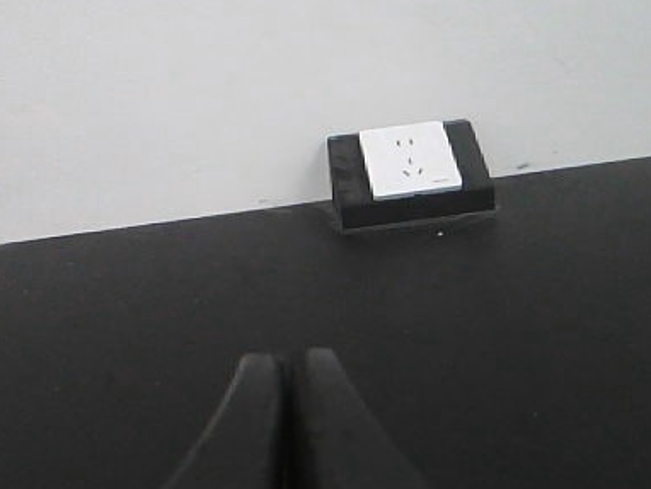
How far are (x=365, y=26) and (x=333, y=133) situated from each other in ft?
0.368

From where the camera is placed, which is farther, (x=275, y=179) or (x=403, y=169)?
(x=275, y=179)

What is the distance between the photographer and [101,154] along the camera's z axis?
835mm

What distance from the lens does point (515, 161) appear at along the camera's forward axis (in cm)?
89.0

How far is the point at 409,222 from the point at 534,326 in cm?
22.4

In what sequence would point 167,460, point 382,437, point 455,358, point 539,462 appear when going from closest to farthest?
point 382,437 < point 539,462 < point 167,460 < point 455,358

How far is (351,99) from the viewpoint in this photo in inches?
33.22

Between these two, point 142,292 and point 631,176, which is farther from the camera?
point 631,176

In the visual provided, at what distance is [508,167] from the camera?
89.2 cm

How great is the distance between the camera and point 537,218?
77.6cm

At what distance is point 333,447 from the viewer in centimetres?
9.4

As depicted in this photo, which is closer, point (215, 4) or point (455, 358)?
point (455, 358)

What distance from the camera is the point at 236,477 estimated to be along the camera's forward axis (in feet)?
0.291

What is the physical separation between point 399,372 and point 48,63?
46.9cm

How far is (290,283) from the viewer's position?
0.704m

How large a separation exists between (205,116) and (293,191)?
0.121 metres

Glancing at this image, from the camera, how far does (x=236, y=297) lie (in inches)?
27.16

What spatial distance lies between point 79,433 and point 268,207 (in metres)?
0.392

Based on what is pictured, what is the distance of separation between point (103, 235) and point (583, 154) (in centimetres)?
50.6

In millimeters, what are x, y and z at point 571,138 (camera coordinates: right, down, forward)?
(256, -111, 888)

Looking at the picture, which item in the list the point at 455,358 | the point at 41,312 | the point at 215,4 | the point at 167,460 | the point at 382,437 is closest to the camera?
the point at 382,437

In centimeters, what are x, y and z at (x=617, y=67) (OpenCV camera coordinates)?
(29.5, -18.0, 86.3)

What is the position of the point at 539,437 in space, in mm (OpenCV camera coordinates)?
(119, 107, 487)
